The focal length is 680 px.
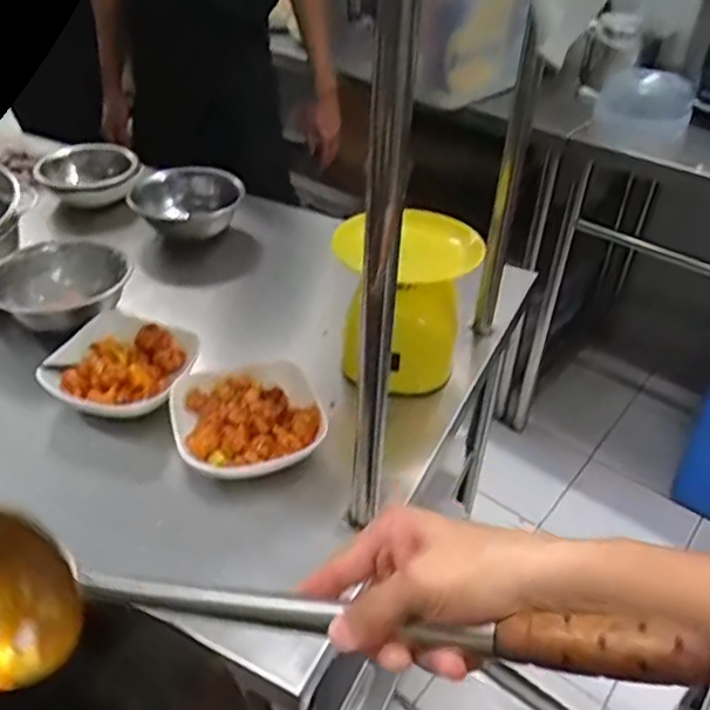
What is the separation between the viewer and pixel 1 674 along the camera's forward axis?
0.49 metres

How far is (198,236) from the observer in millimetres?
1006

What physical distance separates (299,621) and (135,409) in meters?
0.37

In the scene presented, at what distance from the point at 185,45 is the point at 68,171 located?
0.47m

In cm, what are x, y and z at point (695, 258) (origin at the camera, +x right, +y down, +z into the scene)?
(64.8, -18.4, 129.5)

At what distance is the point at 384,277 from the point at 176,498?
1.081 feet

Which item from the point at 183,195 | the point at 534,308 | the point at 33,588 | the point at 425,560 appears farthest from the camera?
the point at 534,308

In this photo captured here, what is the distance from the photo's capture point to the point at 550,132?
51.11 inches

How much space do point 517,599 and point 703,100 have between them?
118.5cm

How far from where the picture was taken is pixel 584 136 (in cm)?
125.8

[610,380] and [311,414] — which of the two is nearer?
[311,414]

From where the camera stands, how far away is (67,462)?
67.4 cm

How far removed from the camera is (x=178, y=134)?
1526 millimetres

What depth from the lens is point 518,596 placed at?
35.5cm

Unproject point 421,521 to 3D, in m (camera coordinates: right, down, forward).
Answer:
(0.036, 0.092, 0.375)

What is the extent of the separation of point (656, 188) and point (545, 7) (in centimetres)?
96.8

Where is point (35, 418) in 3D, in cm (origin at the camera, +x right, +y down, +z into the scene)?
(-33.8, 6.8, 71.9)

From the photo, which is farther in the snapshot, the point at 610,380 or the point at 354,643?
the point at 610,380

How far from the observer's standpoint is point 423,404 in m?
0.79

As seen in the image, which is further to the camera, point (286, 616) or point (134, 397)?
point (134, 397)

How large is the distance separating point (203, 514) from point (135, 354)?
8.45 inches

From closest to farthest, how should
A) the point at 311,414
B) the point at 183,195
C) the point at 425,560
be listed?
the point at 425,560 → the point at 311,414 → the point at 183,195

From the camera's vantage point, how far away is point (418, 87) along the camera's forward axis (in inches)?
60.65
